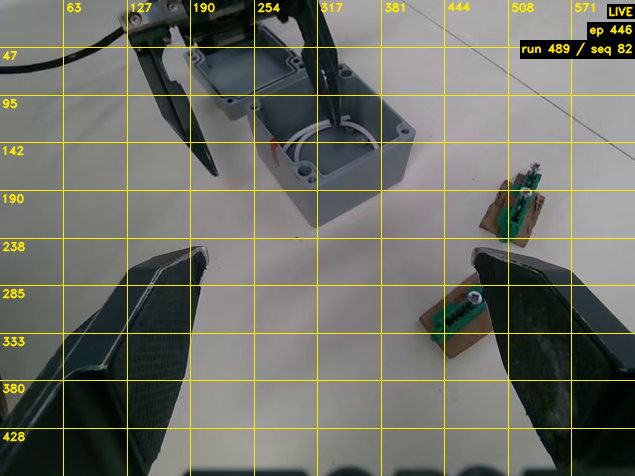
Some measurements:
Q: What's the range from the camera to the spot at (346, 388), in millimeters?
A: Its depth is about 195 millimetres.
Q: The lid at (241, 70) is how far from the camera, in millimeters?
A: The camera is 299 millimetres from the lid at (241, 70).
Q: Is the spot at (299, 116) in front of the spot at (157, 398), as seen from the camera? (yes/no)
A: No.
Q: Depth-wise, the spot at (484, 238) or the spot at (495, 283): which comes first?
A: The spot at (495, 283) is closest.
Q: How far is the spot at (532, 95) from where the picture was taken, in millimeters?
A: Close to 286 millimetres.
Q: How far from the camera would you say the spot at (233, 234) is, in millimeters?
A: It's roughly 245 millimetres from the lens.
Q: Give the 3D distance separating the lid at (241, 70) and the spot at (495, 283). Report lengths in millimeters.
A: Roughly 267 millimetres in a straight line.
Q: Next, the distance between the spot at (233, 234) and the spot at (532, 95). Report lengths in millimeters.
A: Best guess: 241 millimetres.
